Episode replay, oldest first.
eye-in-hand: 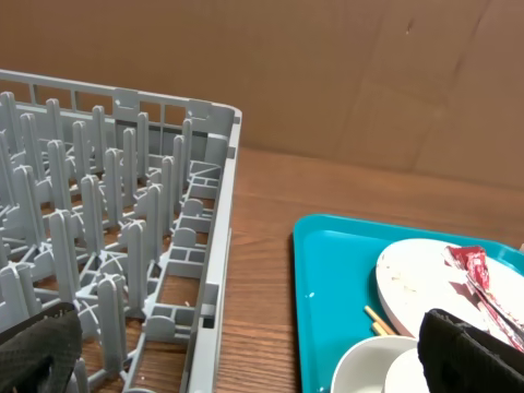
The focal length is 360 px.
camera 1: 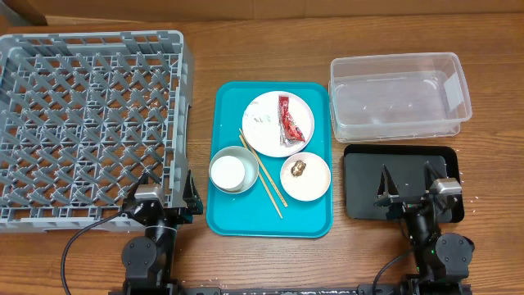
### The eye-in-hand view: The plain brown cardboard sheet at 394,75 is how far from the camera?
21.7 inches

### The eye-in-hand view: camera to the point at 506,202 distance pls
23.9 inches

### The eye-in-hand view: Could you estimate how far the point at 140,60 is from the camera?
21.0 inches

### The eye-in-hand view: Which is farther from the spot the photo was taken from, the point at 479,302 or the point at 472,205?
the point at 472,205

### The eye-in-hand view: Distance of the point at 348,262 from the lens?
15.2 inches

